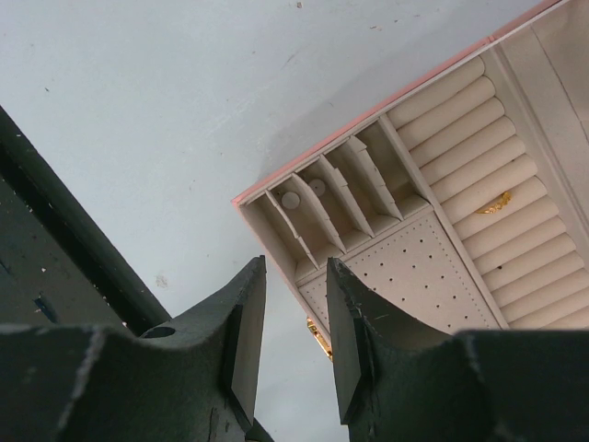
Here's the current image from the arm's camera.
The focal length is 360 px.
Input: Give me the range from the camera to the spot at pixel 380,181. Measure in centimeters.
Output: About 21.6 cm
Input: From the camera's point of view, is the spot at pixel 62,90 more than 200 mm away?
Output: Yes
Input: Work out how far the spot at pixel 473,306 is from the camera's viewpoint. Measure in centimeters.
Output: About 23.0 cm
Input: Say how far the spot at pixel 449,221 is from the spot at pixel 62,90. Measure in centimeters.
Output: About 31.6 cm
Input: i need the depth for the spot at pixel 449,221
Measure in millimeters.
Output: About 217 mm
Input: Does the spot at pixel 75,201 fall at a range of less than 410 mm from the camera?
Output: Yes
